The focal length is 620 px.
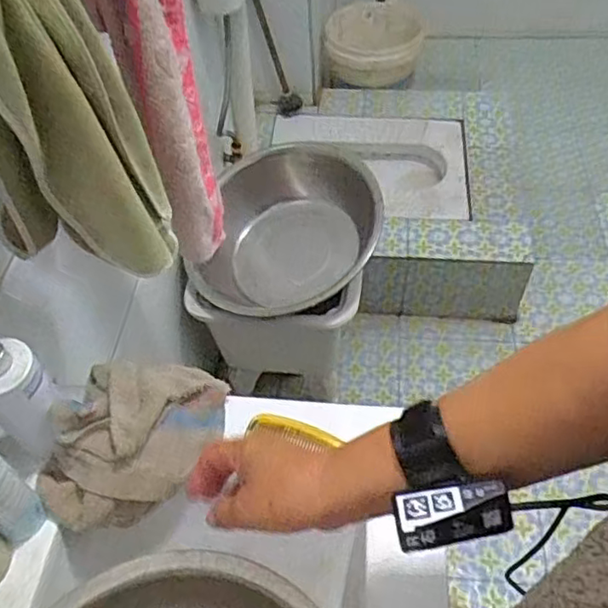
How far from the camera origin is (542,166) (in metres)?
1.884

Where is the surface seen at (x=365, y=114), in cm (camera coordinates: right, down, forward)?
(17.7, -54.5, 178.2)

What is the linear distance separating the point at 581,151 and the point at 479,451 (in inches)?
70.60

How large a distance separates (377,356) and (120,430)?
105.1cm

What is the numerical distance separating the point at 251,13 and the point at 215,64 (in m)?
0.237

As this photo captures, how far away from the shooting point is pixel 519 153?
5.819 ft

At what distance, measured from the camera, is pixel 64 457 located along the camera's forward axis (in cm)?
57.4

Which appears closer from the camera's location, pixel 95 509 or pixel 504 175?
pixel 95 509

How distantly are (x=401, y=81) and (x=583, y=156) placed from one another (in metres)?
0.624

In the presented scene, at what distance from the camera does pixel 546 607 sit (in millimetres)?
235

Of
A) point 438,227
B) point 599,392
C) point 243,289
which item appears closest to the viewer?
point 599,392

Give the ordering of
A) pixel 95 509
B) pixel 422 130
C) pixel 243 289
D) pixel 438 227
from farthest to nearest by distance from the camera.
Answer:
pixel 422 130 → pixel 438 227 → pixel 243 289 → pixel 95 509

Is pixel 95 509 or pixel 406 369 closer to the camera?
pixel 95 509

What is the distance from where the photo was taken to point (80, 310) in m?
0.794

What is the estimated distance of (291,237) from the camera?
126.7 cm

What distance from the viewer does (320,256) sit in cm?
127.4

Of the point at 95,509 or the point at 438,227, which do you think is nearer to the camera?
the point at 95,509

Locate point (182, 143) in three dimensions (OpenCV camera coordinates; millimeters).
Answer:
(-140, -185, 715)

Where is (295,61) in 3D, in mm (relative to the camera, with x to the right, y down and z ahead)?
(-25, -677, 1733)

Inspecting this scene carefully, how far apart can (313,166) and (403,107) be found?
2.114ft

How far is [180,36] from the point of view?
68.9 centimetres

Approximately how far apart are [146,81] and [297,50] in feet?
3.910

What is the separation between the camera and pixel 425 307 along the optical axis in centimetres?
158.2
